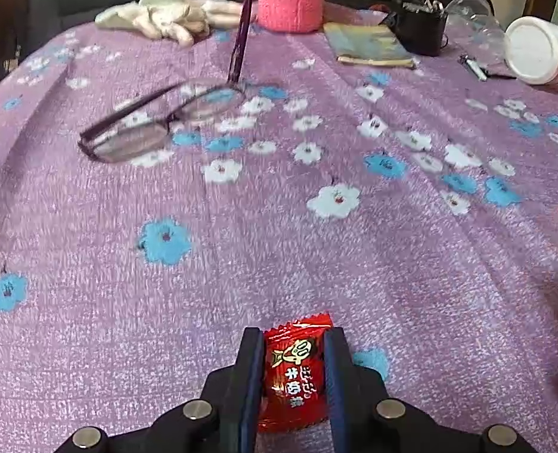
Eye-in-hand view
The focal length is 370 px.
Find the distance between the point at column 388, row 105 and the booklet near column 374, row 43. No need to be exact.

15 cm

Find the distance between the point at column 400, row 19 and the small red candy packet near column 294, row 377. No need to be exact.

41 cm

Find the distance between the point at column 480, row 396 and the tipped white jar near column 545, row 49. No need to be exact.

41 cm

